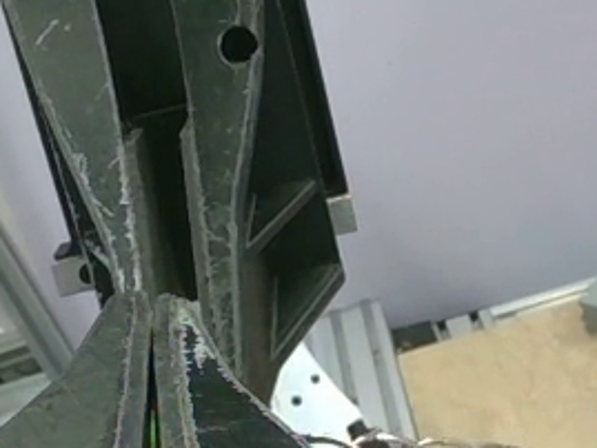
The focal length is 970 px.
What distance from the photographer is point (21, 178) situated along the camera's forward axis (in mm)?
854

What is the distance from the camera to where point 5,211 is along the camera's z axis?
84.7cm

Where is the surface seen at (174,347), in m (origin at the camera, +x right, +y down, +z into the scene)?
(-0.015, 0.015, 0.117)

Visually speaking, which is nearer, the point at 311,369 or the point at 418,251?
the point at 311,369

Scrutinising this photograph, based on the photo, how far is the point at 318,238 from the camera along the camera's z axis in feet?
0.763

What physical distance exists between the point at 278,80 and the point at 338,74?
1.916ft

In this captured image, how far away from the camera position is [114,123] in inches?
7.83

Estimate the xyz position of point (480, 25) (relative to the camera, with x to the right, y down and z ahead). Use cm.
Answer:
(14.1, -15.8, 78.6)

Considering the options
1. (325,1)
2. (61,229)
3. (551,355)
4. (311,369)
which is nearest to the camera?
(311,369)

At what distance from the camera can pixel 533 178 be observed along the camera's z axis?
864 millimetres

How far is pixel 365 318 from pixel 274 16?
0.715 m

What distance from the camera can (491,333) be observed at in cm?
85.9

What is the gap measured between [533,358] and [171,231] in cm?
65.6

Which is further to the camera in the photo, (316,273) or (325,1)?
(325,1)

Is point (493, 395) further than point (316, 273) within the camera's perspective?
Yes

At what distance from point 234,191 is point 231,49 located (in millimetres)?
37

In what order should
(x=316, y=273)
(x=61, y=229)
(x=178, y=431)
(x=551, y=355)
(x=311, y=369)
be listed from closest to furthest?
(x=178, y=431) < (x=316, y=273) < (x=311, y=369) < (x=551, y=355) < (x=61, y=229)

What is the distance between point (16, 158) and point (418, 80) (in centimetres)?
35.7

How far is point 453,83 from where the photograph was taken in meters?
0.812

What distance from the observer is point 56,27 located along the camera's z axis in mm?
206

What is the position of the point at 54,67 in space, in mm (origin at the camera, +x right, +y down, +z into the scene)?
(-53, -34, 204)

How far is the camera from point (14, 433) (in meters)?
0.088
